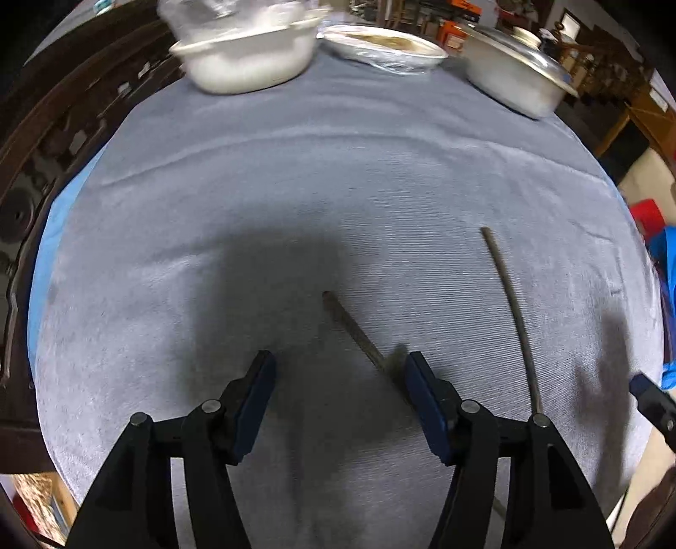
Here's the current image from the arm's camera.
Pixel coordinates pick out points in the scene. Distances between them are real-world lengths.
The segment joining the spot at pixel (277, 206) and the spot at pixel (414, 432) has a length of 6.0 inches.
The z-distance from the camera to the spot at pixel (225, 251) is 5.6 inches.
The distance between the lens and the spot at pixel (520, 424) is 2.6 inches.
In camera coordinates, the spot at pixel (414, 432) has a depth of 4.5 inches.
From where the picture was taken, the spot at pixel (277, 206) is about 6.1 inches away.
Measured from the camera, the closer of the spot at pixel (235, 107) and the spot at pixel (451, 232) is the spot at pixel (451, 232).
